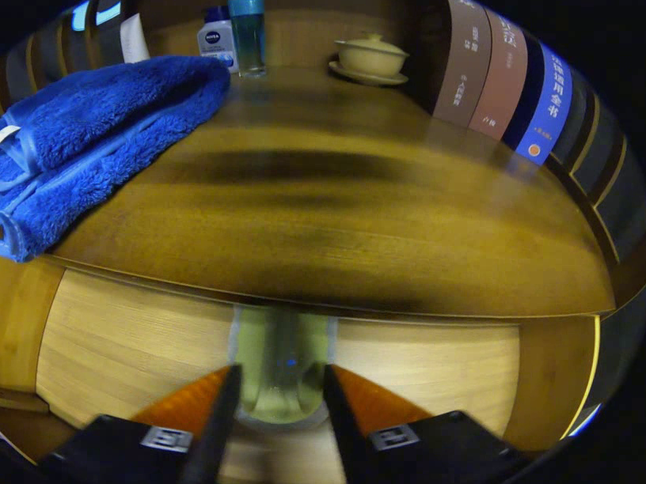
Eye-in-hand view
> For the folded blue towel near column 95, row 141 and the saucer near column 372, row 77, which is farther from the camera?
The saucer is more distant.
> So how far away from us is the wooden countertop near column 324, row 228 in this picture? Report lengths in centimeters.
Approximately 9.7 centimeters.
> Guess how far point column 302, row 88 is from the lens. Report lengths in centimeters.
About 19.5 centimeters from the camera.
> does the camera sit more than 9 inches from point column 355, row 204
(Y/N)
N
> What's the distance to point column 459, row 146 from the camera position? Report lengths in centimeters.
Its depth is about 16.1 centimeters.
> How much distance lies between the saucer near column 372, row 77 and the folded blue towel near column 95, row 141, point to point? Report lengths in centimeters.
Around 25.0 centimeters, point to point.
